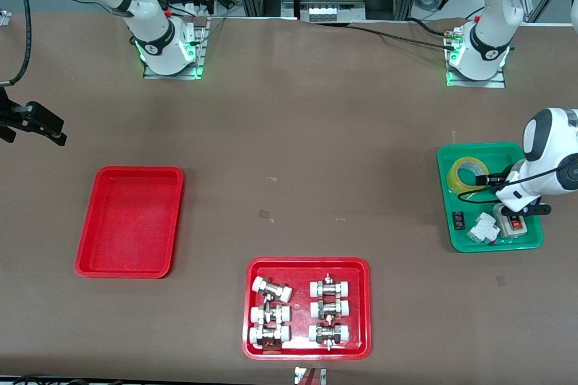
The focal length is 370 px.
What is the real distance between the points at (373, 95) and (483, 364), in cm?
86.2
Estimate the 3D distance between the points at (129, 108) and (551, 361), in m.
1.459
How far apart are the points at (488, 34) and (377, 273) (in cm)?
76.9
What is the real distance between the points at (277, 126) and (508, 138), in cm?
73.9
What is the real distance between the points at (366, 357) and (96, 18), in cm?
146.5
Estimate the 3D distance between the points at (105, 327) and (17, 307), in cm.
26.0
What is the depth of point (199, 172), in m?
1.152
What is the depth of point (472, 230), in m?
1.060
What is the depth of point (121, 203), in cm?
112.2
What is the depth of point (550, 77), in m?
1.268
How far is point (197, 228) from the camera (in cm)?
109.8
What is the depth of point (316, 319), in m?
0.995
